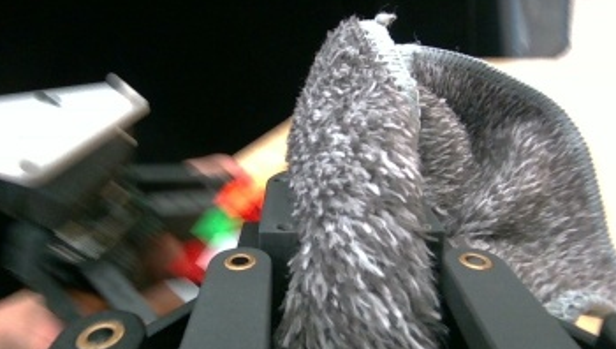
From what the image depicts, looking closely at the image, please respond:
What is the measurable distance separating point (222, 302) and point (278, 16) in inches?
51.71

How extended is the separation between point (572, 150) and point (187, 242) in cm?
19.7

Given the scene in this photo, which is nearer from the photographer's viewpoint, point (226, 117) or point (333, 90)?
point (333, 90)

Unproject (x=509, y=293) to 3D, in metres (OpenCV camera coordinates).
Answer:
(0.034, 0.020, 0.064)

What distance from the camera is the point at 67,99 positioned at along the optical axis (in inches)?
6.12

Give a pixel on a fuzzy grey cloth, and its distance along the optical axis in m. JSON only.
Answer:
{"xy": [389, 222], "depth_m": 0.071}

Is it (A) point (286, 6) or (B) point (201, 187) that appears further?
(A) point (286, 6)

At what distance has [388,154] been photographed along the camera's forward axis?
7.7 centimetres

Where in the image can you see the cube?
[219, 222]

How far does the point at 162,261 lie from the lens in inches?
8.27

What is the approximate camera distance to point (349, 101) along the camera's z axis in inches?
3.48

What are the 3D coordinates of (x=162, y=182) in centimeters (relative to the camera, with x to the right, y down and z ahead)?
(-7.8, 0.4, 20.5)

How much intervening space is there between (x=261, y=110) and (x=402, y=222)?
4.125 feet

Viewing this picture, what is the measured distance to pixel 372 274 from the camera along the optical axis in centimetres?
6.6

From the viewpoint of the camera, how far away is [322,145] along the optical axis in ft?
0.279

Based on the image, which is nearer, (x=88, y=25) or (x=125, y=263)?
(x=125, y=263)

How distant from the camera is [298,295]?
70 millimetres

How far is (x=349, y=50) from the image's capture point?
0.098m

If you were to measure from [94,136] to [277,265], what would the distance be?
10.9 centimetres
